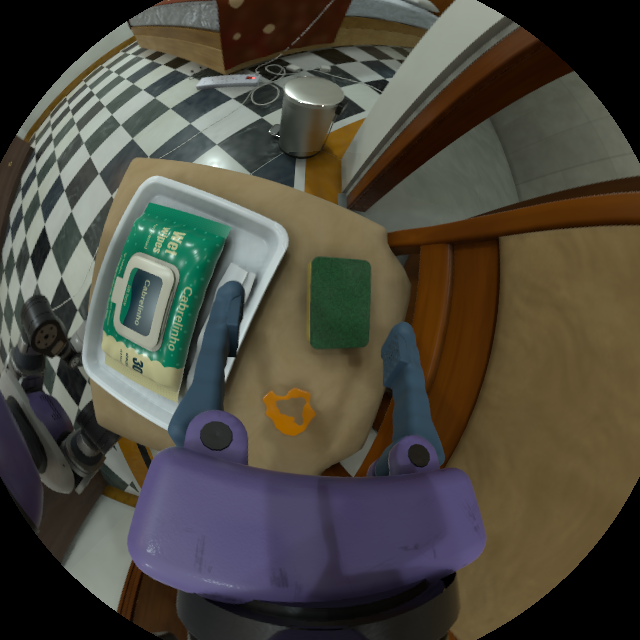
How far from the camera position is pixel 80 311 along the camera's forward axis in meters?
0.482

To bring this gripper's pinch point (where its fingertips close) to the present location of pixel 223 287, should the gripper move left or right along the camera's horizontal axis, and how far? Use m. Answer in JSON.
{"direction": "left", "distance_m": 0.053}

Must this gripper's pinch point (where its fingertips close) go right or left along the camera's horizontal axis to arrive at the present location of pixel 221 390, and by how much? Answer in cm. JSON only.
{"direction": "left", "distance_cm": 3.3}

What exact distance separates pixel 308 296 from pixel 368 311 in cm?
6.6

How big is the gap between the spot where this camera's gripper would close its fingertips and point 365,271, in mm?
110

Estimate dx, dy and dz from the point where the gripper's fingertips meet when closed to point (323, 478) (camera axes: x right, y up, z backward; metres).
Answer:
(0.002, -0.035, 0.097)

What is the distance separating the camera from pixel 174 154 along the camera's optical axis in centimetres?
51.4

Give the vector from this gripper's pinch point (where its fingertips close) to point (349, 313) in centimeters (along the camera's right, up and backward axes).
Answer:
(3.1, 0.7, -8.5)

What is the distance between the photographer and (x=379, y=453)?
22.1 cm

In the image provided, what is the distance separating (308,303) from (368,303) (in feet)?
0.210

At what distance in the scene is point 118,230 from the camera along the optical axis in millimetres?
162

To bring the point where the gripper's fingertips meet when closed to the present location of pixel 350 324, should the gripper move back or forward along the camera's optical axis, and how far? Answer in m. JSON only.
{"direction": "forward", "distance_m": 0.086}

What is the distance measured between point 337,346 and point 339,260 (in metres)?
0.089

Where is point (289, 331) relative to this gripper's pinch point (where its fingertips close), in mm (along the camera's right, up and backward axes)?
(-34, -13, -106)

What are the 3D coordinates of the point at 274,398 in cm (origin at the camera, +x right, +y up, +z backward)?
(-5.5, -9.5, -24.5)

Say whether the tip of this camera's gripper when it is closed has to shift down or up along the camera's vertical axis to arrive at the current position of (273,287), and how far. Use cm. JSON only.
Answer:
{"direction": "up", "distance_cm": 3.6}

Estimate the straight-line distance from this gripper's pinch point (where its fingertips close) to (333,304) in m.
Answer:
0.083

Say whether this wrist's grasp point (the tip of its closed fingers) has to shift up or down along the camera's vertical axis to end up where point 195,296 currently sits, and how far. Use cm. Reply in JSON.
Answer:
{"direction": "up", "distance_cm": 2.3}

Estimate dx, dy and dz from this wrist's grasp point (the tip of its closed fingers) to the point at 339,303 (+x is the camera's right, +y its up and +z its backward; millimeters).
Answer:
(21, 17, -82)

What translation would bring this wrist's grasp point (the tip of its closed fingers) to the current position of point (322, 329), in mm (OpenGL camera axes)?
(3, -9, -81)
